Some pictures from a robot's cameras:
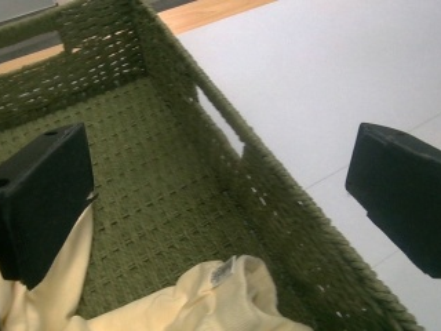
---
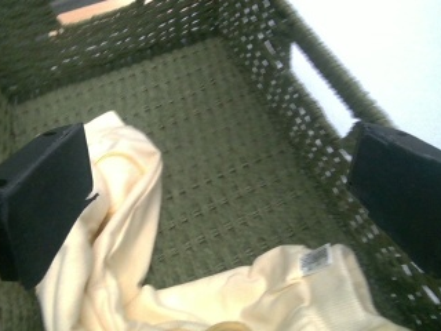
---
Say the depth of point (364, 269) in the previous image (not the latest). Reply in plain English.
It's roughly 15.6 cm from the lens.
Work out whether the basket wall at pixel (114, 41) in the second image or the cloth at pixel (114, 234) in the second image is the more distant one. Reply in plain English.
The basket wall is deeper.
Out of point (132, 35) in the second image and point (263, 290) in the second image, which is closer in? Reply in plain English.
Point (263, 290) in the second image is the nearer one.
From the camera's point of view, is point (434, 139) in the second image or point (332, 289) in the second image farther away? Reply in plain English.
point (434, 139) in the second image
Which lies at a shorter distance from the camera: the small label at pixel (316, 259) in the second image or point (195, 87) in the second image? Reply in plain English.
I'd say the small label at pixel (316, 259) in the second image.
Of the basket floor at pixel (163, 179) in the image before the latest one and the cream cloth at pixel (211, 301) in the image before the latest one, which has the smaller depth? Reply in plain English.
the cream cloth
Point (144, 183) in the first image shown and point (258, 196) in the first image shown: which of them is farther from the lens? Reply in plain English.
That's point (144, 183) in the first image shown.
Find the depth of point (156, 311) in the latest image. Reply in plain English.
Its depth is about 20.0 cm.
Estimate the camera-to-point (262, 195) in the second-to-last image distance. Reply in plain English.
Roughly 22.3 cm from the viewpoint.
